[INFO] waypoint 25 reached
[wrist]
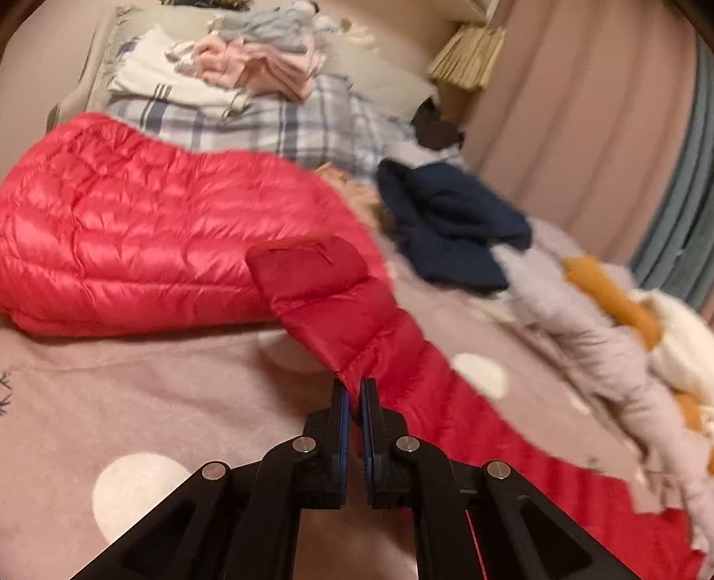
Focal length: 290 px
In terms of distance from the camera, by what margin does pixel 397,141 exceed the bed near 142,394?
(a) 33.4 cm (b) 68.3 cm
b
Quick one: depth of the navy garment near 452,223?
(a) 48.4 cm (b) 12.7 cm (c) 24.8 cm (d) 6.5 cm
a
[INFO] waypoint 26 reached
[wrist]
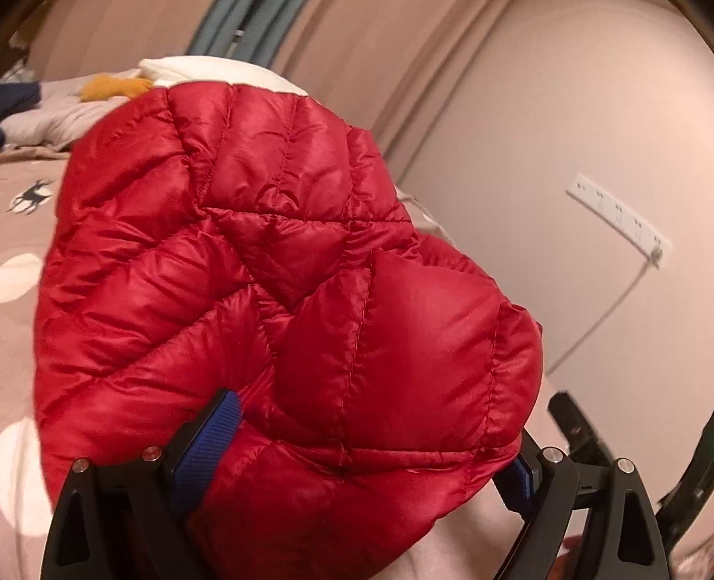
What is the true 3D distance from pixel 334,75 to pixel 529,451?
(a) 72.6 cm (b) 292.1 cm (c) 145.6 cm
c
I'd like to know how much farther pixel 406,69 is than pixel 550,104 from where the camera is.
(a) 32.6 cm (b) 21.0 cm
a
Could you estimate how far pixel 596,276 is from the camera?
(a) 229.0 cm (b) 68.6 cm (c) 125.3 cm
b
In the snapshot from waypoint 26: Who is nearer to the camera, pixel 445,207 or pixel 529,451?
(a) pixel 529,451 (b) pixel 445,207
a
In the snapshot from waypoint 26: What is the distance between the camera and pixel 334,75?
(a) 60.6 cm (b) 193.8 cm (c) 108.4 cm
c
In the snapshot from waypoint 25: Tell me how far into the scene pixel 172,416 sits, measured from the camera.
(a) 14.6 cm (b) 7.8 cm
a
